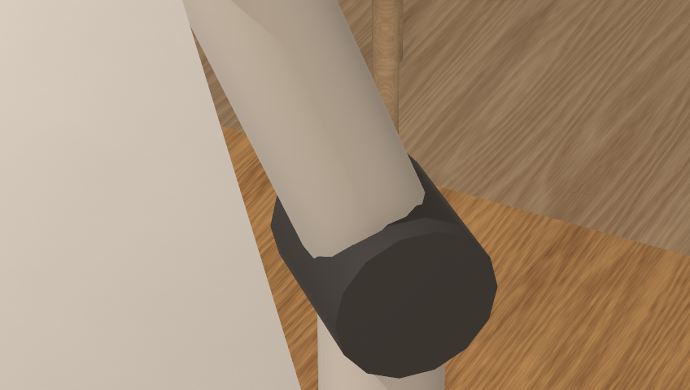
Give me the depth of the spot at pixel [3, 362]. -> 0.577 meters
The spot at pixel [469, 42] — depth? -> 2.959 meters
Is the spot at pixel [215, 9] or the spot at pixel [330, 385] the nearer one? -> The spot at pixel [215, 9]
